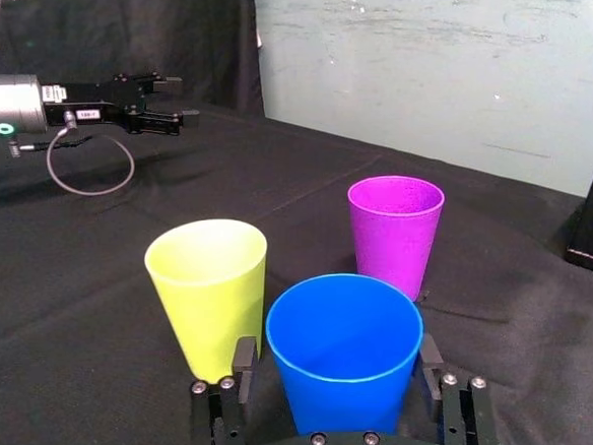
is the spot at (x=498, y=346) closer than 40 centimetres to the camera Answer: Yes
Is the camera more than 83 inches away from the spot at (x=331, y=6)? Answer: No
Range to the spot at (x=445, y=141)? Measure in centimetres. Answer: Maybe 80.1 centimetres.
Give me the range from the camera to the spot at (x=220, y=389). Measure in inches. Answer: Somewhere near 6.0 inches.
